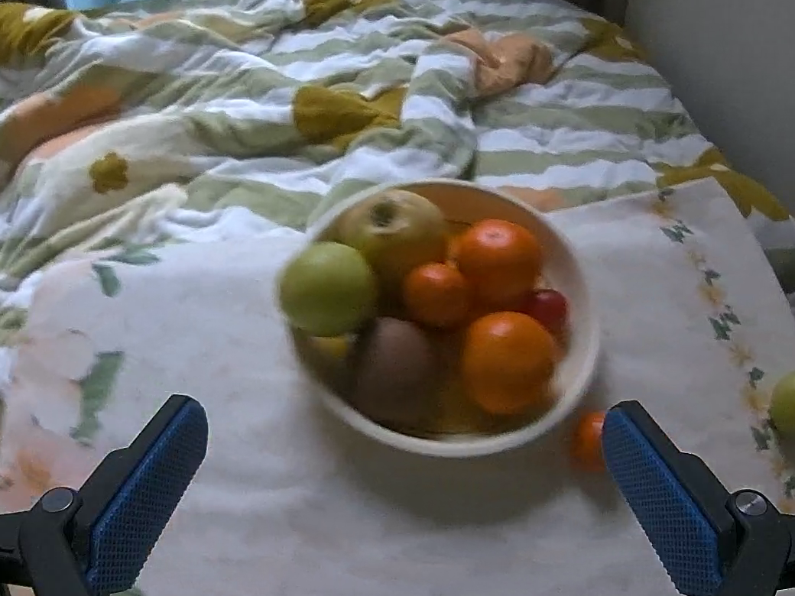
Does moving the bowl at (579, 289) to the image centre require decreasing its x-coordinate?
Yes
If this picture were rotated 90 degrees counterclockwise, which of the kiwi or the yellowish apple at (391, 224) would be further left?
The yellowish apple
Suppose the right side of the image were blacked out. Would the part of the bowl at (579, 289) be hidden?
Yes
